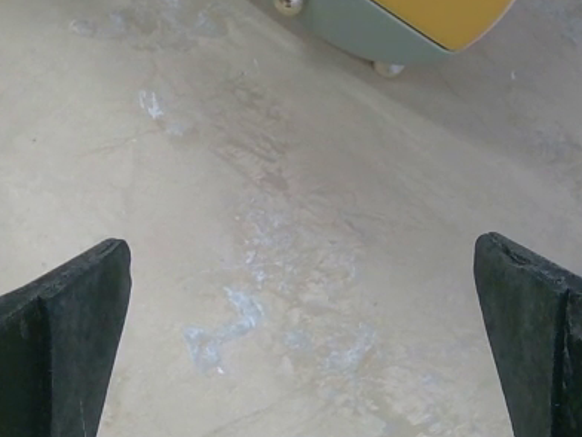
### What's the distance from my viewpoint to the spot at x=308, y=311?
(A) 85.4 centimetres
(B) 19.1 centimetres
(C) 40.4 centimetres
(C)

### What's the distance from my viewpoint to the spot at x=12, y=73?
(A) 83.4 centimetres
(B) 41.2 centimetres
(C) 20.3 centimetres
(B)

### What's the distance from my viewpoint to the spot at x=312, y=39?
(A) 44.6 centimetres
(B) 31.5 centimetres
(A)

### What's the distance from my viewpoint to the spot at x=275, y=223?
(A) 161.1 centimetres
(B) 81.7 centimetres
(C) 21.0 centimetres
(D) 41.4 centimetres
(D)

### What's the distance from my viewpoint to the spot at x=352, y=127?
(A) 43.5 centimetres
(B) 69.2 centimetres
(A)

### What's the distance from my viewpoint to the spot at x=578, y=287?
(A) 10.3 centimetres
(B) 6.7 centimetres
(A)

